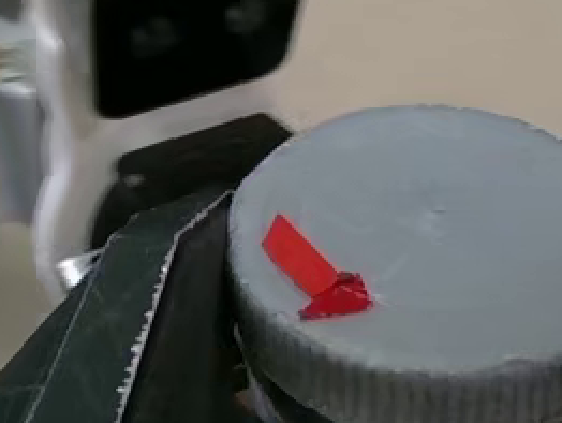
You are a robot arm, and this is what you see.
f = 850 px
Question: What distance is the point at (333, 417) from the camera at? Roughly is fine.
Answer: 3 in

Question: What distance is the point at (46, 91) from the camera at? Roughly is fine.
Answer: 6 in

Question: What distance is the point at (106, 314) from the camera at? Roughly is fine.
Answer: 3 in

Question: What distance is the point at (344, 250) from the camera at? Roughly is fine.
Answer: 4 in

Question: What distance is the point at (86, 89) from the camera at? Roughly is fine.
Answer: 6 in

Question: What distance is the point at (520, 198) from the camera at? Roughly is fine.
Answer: 4 in

